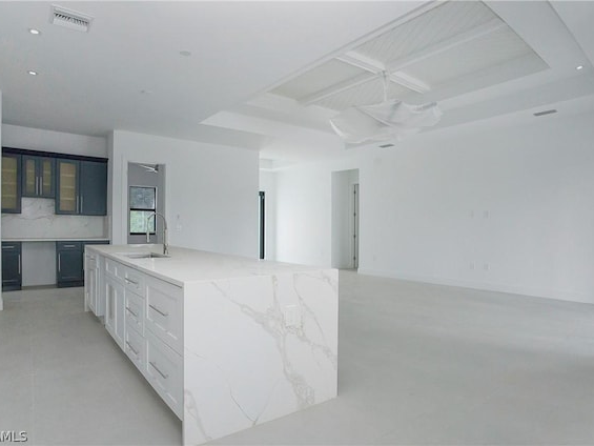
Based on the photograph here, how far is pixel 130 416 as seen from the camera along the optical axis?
2168 mm

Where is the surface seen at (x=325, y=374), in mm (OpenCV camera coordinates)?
(179, 963, 2391)

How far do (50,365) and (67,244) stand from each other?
12.8 ft

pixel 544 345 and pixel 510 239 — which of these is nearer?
pixel 544 345

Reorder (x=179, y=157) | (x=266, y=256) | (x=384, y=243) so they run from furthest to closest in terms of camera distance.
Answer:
(x=266, y=256), (x=384, y=243), (x=179, y=157)

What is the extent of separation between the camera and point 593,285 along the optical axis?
5586mm

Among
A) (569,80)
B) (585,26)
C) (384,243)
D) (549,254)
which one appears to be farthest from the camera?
(384,243)

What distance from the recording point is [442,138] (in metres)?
7.18

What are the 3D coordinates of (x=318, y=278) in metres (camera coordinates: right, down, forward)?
(0.13, 0.35, 2.38)

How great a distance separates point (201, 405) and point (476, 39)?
4.55m

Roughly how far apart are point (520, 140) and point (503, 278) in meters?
2.32

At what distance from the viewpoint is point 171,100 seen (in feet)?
16.0

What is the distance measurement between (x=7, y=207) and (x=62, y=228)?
0.95m

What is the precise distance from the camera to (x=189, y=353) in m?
1.86

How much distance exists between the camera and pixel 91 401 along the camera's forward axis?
2.32 metres

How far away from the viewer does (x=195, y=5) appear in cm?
276

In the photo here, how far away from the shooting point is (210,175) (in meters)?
7.57

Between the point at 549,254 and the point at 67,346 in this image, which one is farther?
the point at 549,254

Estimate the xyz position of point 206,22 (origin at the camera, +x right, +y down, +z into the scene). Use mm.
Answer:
(-723, -1600, 2989)

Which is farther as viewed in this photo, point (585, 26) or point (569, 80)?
point (569, 80)

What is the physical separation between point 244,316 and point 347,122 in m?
3.31

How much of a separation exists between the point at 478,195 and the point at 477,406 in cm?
527

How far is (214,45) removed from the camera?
11.1 ft
